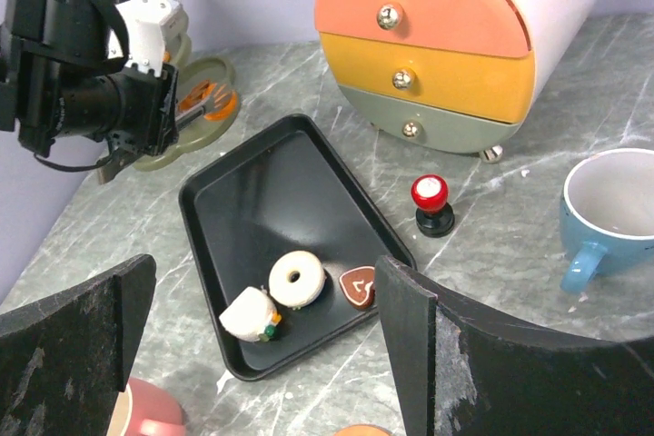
> Robot gripper question: is the white doughnut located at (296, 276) more than 16 cm from the fingertips in a straight line?
a) No
b) Yes
b
> Does steering the gripper right carry it away from the blue cup?
a) No
b) Yes
a
> To reach the white doughnut in this image, which way should the blue cup go vertically?
a) down
b) up
a
